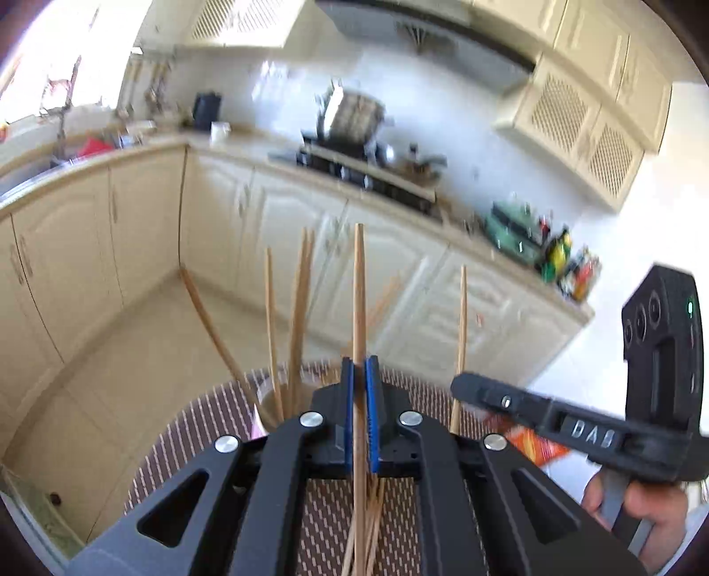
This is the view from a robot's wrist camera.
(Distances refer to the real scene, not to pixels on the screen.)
Q: need distance the point at 278,116 to the point at 225,253
Roughly is fine. Spell it out.
A: Eight hundred eighty-two millimetres
Q: Say how much deeper the point at 225,253 sits than the point at 125,262. Roughly is fine. Spell it out.
A: Three hundred twenty-three millimetres
Q: Any idea how far the point at 228,321 is from the point at 270,83? Roughly is fine. Spell it out.
A: One thousand three hundred ninety-two millimetres
Q: Please identify which of the point at 240,207 and the point at 270,83 is nearest the camera.
A: The point at 240,207
